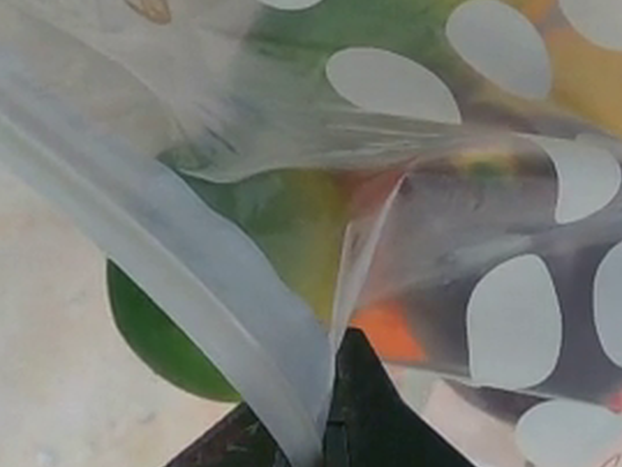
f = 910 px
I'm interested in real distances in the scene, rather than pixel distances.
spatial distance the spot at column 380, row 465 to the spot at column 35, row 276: 27 centimetres
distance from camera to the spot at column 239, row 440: 10 centimetres
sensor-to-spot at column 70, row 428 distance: 35 centimetres
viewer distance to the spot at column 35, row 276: 34 centimetres
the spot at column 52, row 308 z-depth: 34 centimetres
